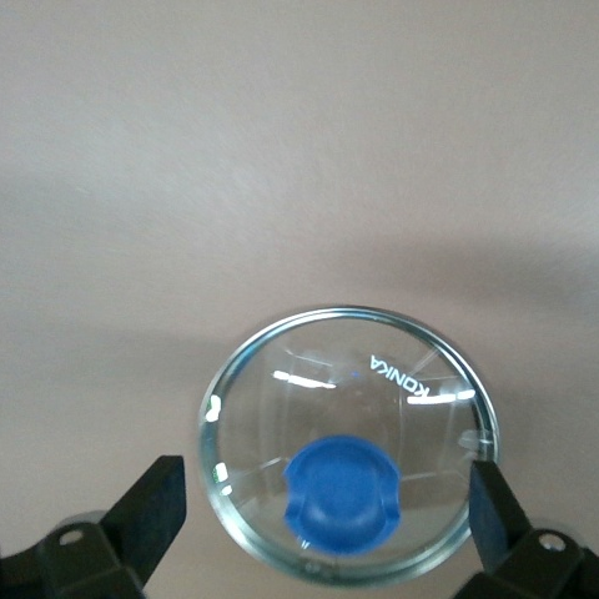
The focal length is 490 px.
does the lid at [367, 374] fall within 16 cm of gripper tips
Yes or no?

Yes.

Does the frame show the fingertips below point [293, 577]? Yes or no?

No.

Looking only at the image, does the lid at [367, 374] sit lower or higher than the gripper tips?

Higher.

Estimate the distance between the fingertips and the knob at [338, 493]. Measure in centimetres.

Approximately 7.1 cm.

